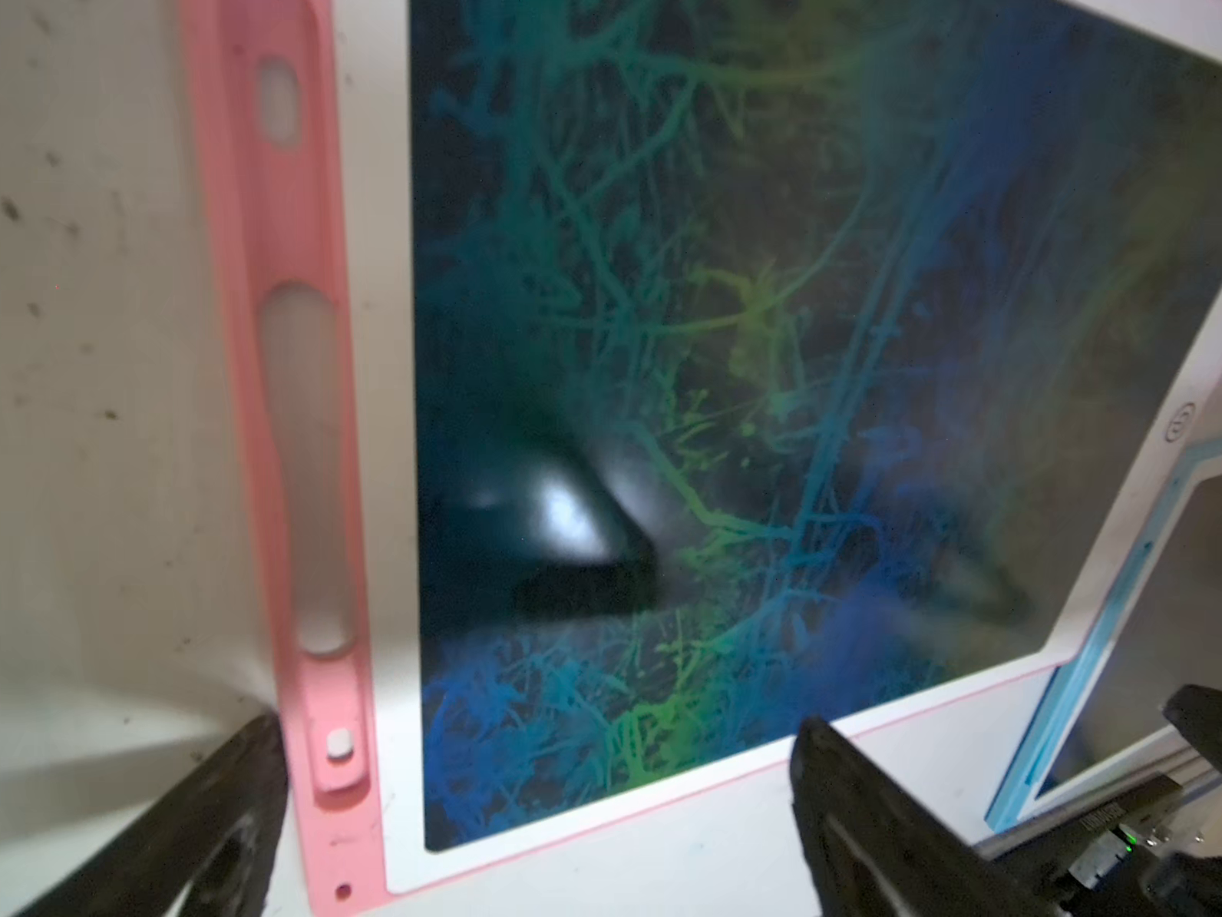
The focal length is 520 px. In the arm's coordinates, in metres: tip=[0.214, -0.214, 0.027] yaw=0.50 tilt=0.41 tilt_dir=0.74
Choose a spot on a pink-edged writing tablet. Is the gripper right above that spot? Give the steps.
Pink-edged writing tablet: pixel (761, 354)
Going straight down, the gripper lands at: (510, 681)
Offset right in the image ≈ 0.052 m
Offset up in the image ≈ 0.062 m
Image right, in the arm's axes = (cos(yaw), sin(yaw)) = (cos(0.50), sin(0.50)) = (0.878, 0.479)
Image up, in the arm's axes = (-sin(yaw), cos(yaw)) = (-0.479, 0.878)
Move = offset right × image right + offset up × image up = 0.052 × (0.878, 0.479) + 0.062 × (-0.479, 0.878) = (0.016, 0.079) m
Goal = tip + move = (0.214, -0.214) + (0.016, 0.079) = (0.230, -0.135) m
Length of the move = √(0.016² + 0.079²) = 0.081 m
Lined up (within 0.02 m)? 0.081 ≥ 0.02, so no
